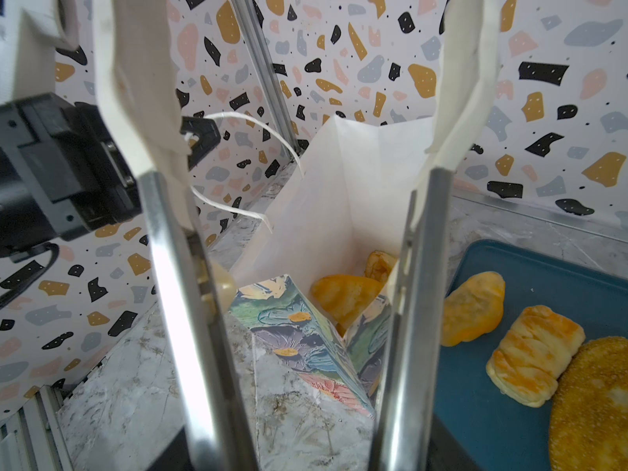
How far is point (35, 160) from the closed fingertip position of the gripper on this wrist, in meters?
0.162

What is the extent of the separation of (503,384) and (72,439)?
0.631 meters

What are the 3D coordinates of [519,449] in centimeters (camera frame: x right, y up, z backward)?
(22.2, -21.7, -28.7)

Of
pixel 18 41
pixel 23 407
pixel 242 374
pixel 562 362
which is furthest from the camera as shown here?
pixel 23 407

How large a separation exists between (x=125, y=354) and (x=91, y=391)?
0.231 feet

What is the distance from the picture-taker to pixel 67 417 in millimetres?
449

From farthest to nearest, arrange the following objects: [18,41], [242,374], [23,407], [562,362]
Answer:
[23,407], [242,374], [562,362], [18,41]

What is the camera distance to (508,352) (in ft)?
1.009

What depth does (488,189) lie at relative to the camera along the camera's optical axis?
0.517 m

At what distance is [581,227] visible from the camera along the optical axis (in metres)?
0.427

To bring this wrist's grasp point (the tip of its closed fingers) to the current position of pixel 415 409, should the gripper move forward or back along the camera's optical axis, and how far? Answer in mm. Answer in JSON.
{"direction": "back", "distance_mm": 40}

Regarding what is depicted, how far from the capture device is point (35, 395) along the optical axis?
491mm

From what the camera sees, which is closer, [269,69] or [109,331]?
[109,331]

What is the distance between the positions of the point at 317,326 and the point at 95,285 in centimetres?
52.8

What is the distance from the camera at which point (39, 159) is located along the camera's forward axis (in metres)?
0.129

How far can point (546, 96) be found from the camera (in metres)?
0.370

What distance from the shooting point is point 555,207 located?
0.462 meters

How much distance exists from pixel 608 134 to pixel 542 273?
194 millimetres

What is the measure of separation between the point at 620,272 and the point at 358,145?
0.418 metres

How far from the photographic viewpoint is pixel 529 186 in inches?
18.41

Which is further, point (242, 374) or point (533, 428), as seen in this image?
point (242, 374)

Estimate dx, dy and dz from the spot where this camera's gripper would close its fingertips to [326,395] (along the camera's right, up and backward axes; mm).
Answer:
(19, -158, -273)

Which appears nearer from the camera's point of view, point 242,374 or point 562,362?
point 562,362

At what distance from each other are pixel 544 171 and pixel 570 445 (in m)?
0.366

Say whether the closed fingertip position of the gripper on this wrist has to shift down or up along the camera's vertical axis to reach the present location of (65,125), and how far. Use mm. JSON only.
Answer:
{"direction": "up", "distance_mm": 102}

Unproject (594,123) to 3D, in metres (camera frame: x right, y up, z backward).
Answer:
(0.383, 0.143, -0.361)

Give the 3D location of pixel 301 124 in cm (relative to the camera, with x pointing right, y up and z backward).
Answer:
(-3.3, 28.0, -70.8)
